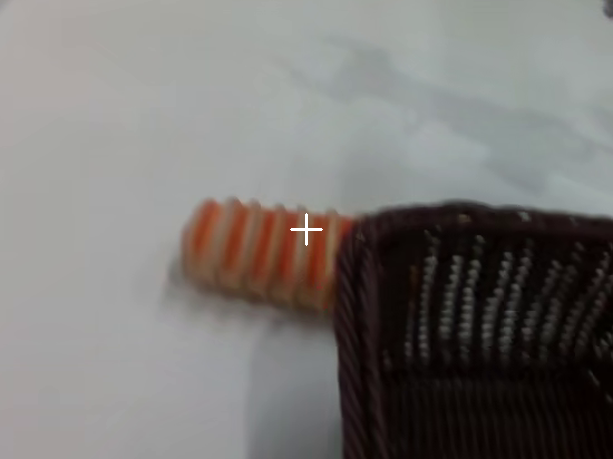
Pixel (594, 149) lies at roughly fifty-three centimetres from the camera.
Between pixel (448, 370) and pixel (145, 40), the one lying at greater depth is pixel (145, 40).
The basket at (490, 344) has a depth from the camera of thirty-nine centimetres.
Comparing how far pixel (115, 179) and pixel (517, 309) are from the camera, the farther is pixel (115, 179).
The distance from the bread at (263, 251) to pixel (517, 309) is fourteen centimetres.
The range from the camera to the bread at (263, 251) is thirty-eight centimetres.
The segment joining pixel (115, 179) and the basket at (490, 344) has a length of twenty-six centimetres.
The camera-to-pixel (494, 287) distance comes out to thirty-seven centimetres.
